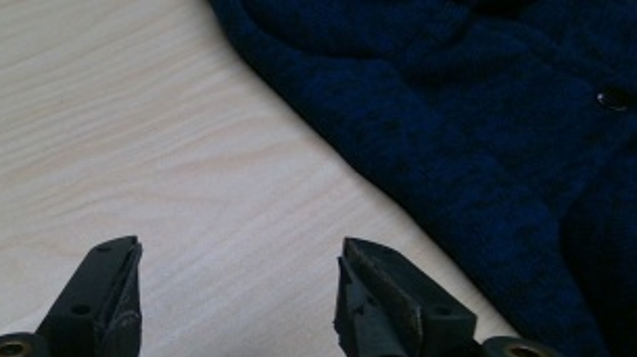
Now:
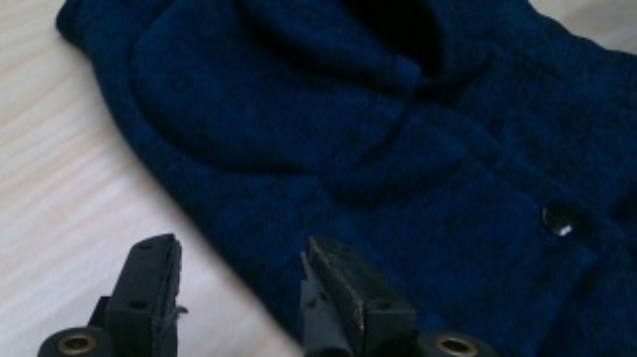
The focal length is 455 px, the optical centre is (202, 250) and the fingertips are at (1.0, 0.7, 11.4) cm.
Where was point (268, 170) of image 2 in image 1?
[349, 54]
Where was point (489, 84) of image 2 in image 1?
[551, 3]
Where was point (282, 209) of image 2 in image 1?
[360, 82]
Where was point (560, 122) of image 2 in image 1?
[621, 35]
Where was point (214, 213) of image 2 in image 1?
[303, 81]
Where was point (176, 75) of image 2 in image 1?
out of view
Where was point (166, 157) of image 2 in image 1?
[265, 43]
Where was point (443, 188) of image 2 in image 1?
[503, 76]
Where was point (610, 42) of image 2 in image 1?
out of view
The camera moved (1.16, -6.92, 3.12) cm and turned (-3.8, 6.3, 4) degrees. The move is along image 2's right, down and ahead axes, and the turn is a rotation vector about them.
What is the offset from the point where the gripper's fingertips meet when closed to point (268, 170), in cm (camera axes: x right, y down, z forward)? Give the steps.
Same point in image 1: (349, 54)
Lens distortion: small
Corrected for the turn = (349, 54) rotated by (3.8, -6.3, -4) degrees = (284, 15)
Shift in y = 15 - 170 = -155 px
Pixels from centre = 15 - 250 = -235 px
Depth = (focal length × move down - pixels from centre × move ahead) / shift = (455 × (-6.92) - (-235) × 3.12) / (-155) = (-3148.6 - (-733.2)) / (-155) = -2415.4 / (-155) = 15.6 cm
Right of the camera = (x - centre x) × depth / focal length = (268 - 202) × 15.6 / 455 = 2.3 cm
Down from the camera = (y - centre y) × depth / focal length = (170 - 250) × 15.6 / 455 = -2.7 cm
Offset = (right, down, depth) - fingertips = (2.3, -2.7, 15.6) - (1.0, 0.7, 11.4) = (1.3, -3.4, 4.2) cm
Between the fingers? no
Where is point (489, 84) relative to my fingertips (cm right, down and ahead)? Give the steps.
Same point in image 1: (551, 3)
Lens distortion: small
Corrected for the turn = (551, 3) rotated by (3.8, -6.3, -4) degrees = (471, -39)
Shift in y = -39 - 84 = -123 px
Pixels from centre = -39 - 250 = -289 px
Depth = (focal length × move down - pixels from centre × move ahead) / shift = (455 × (-6.92) - (-289) × 3.12) / (-123) = (-3148.6 - (-901.68)) / (-123) = -2246.92 / (-123) = 18.3 cm
Right of the camera ≈ 11.7 cm
Down from the camera ≈ -6.8 cm
Offset = (right, down, depth) - fingertips = (11.7, -6.8, 18.3) - (1.0, 0.7, 11.4) = (10.7, -7.5, 6.9) cm
Between the fingers? no
